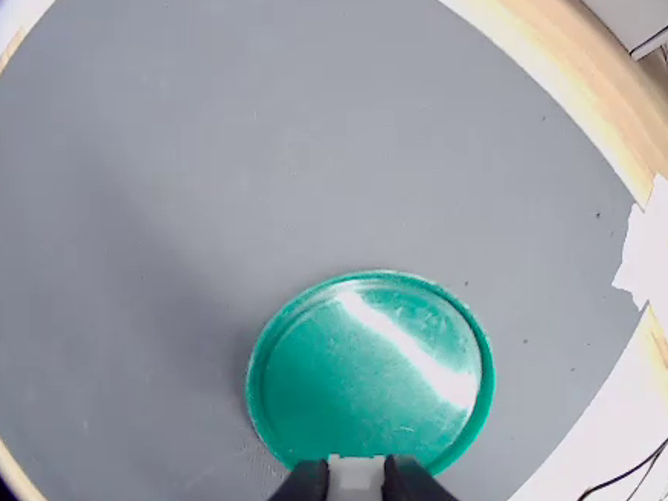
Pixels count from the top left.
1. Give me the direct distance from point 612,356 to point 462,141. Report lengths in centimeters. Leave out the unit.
12.2
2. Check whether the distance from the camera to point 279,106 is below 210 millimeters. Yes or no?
Yes.
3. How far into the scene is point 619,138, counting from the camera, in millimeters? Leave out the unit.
158
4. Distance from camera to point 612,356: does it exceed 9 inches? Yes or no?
No.
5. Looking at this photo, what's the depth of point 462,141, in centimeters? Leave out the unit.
15.3
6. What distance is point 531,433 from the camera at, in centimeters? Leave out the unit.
14.5
